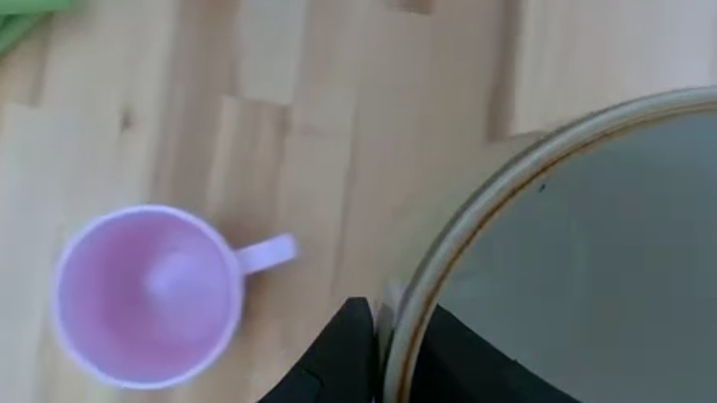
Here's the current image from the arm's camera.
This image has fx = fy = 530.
Prompt: How much farther away does point (197, 22) sit than point (519, 392)?
A) 0.15 metres
B) 0.54 metres
C) 0.28 metres
Response: C

Prompt: From the camera, how far is point (621, 221)?
A) 0.35 metres
B) 0.12 metres
C) 0.21 metres
D) 0.07 metres
Response: B

Prompt: By what amount is point (370, 74) deeper than point (39, 229)?
A) 0.21 metres
B) 0.05 metres
C) 0.42 metres
D) 0.10 metres
Response: B

Prompt: Estimate depth: point (403, 379).
A) 0.25 metres
B) 0.08 metres
C) 0.14 metres
Response: B

Prompt: What's the camera's distance to point (160, 97)?
A) 0.57 metres
B) 0.34 metres
C) 0.20 metres
D) 0.12 metres
Response: B

Prompt: Find the distance between point (160, 97) and point (403, 379).
A) 0.07 metres
B) 0.15 metres
C) 0.30 metres
Response: C

Prompt: Work out how far point (519, 392) is from point (39, 229).
A) 0.18 metres
B) 0.10 metres
C) 0.33 metres
Response: C

